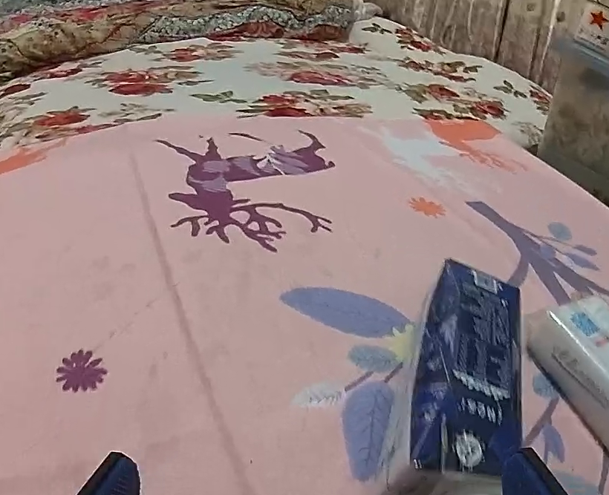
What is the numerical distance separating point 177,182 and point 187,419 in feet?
0.759

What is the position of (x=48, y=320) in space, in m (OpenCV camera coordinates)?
(-0.142, 0.035, 0.221)

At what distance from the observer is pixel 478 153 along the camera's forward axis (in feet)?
1.807

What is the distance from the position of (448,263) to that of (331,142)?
30.5cm

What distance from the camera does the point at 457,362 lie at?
16.1cm

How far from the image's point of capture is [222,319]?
237 mm

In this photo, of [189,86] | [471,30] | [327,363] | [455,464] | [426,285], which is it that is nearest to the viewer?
[455,464]

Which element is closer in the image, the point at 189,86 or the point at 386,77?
the point at 189,86

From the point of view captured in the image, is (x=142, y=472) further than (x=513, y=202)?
No

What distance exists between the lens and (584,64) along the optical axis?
24.67 inches

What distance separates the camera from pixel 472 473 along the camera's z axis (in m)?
0.126

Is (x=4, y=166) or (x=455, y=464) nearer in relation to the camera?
(x=455, y=464)

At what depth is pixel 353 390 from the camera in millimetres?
209

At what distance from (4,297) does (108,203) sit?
12.0 centimetres

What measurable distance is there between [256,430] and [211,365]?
0.043 m

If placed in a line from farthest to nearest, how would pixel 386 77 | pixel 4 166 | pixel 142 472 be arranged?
1. pixel 386 77
2. pixel 4 166
3. pixel 142 472

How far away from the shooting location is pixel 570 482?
174 mm

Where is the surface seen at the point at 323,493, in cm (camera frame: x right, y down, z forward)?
(0.7, 9.7, 16.3)

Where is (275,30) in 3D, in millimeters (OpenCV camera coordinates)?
(-106, -760, 1458)

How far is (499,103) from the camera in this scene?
108.0cm

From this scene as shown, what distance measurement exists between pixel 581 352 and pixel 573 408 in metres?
0.035

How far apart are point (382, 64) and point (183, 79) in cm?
60.7

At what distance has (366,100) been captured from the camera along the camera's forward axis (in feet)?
2.925
